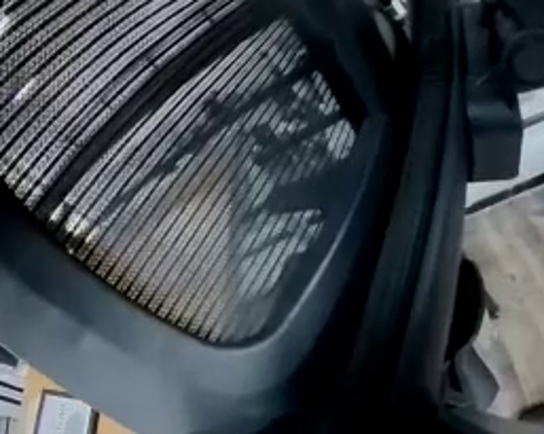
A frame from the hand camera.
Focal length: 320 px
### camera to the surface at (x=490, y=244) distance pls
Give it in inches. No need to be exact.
40

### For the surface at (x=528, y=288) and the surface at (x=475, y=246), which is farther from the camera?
surface at (x=475, y=246)

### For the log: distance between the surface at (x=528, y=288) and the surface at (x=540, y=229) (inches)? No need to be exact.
10

